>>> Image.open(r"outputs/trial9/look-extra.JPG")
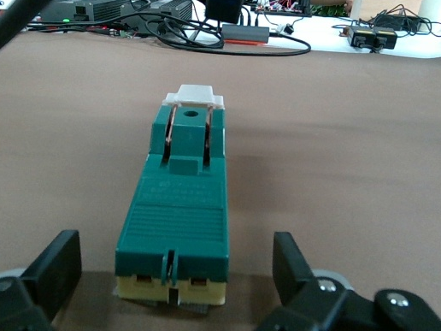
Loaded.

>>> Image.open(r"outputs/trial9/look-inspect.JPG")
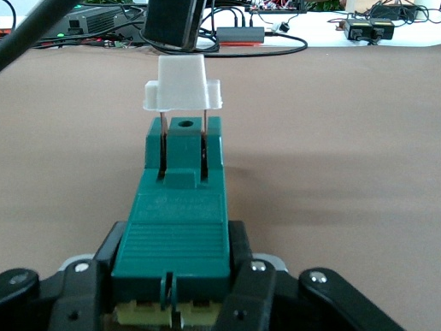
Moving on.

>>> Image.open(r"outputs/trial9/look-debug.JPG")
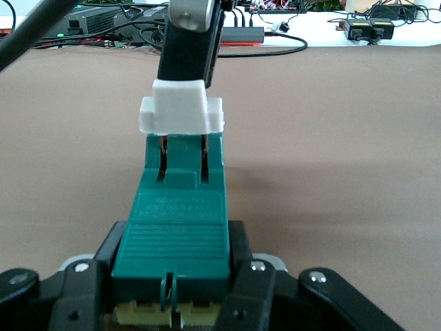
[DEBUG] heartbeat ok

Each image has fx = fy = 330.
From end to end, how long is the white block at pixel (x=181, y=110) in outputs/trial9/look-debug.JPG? 4.0 cm
